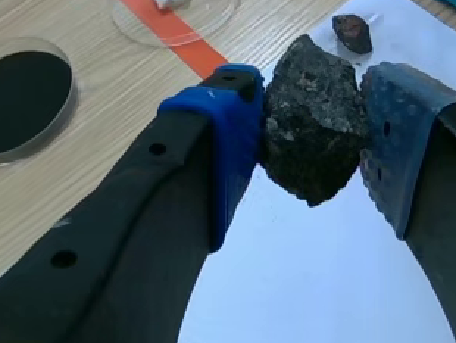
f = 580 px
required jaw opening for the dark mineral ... 2.3 centimetres.
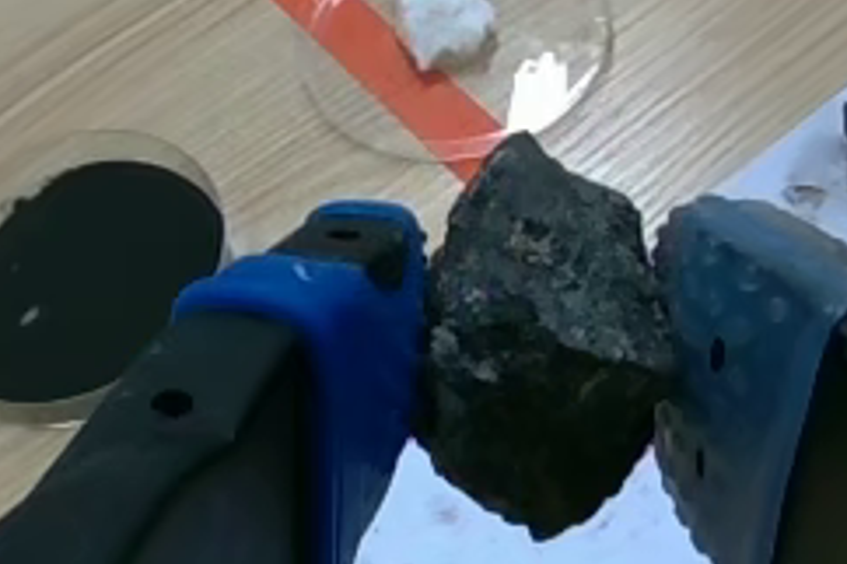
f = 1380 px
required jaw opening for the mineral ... 2.7 centimetres.
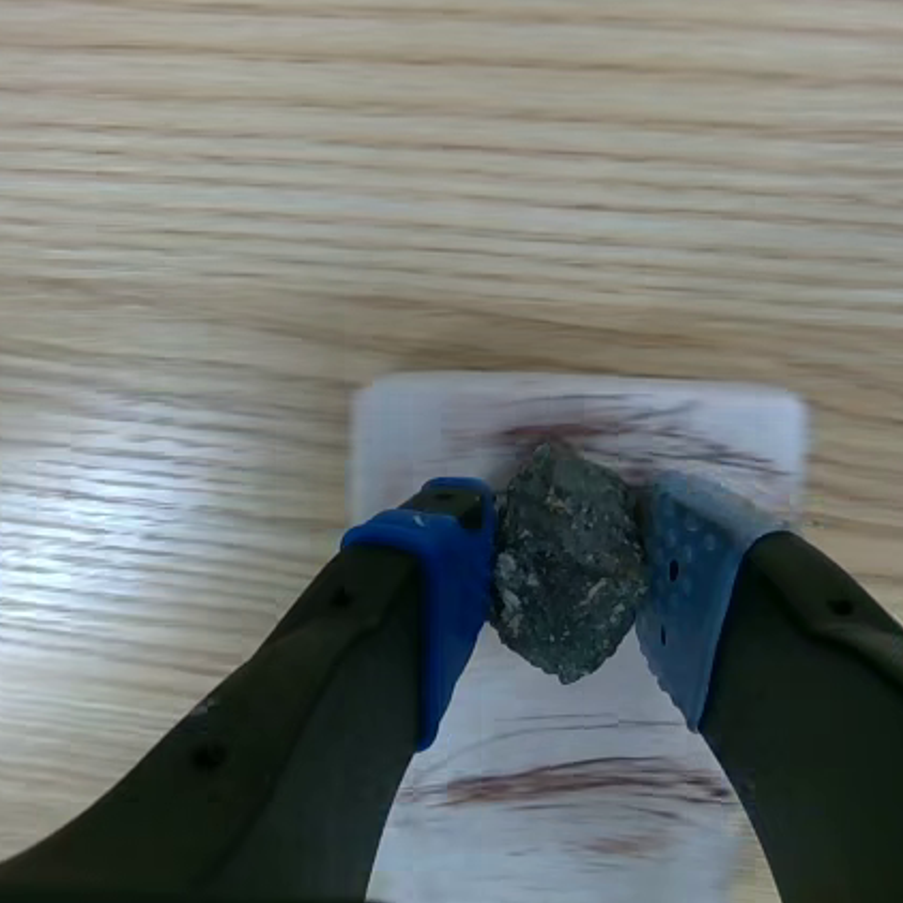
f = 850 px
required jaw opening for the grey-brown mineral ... 2.3 centimetres.
